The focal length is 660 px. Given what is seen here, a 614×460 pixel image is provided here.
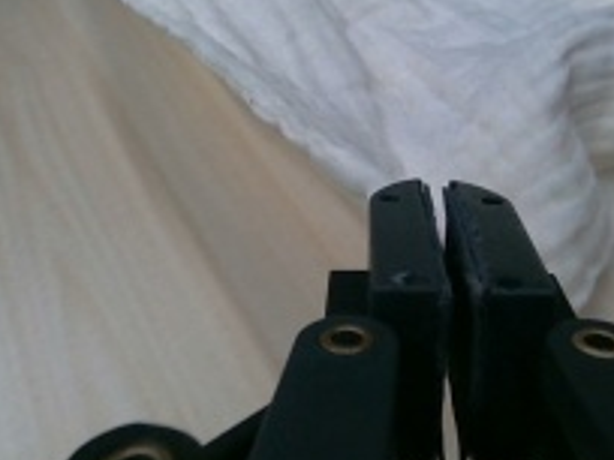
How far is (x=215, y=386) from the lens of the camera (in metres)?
0.170

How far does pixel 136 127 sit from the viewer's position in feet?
0.735

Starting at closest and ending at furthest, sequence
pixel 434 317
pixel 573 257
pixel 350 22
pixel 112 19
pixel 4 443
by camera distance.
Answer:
pixel 434 317 → pixel 573 257 → pixel 4 443 → pixel 350 22 → pixel 112 19

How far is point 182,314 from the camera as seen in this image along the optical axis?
0.182m

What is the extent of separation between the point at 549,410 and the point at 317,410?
0.086 ft

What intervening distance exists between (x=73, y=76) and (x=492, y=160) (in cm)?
16.3

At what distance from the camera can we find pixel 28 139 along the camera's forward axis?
0.230 m

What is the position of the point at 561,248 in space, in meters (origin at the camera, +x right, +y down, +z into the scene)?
(0.057, 0.004, 0.143)

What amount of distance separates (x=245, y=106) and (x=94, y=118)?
0.173 ft

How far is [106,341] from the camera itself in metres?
0.182

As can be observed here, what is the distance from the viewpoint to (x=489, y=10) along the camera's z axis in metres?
0.196

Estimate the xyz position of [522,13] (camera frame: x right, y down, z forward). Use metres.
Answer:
(0.067, -0.067, 0.193)

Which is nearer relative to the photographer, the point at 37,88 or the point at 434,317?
the point at 434,317

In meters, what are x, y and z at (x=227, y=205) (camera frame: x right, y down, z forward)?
(-0.023, -0.008, 0.200)

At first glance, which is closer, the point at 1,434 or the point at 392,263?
the point at 392,263

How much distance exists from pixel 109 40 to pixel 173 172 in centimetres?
7.6

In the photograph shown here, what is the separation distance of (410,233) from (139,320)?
0.116 metres

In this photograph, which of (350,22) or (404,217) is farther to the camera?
(350,22)

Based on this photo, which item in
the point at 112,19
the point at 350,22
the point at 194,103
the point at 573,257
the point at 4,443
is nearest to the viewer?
the point at 573,257

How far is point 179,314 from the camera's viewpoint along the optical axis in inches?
7.18

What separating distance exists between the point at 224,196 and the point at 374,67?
0.060 meters

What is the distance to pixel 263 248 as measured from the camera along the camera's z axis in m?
0.189

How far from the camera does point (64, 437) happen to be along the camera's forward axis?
0.557 feet
